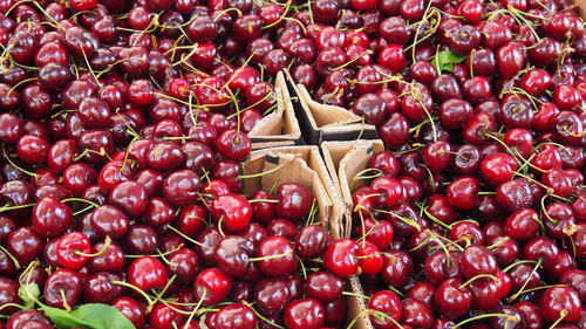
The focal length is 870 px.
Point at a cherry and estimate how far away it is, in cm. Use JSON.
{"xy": [234, 255], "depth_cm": 50.8}
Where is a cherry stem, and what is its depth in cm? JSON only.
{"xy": [482, 316], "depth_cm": 50.6}
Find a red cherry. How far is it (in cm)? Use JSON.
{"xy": [147, 273], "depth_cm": 51.1}
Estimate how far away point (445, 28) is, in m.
0.685
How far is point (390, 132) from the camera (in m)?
0.630
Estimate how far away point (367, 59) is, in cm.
67.8
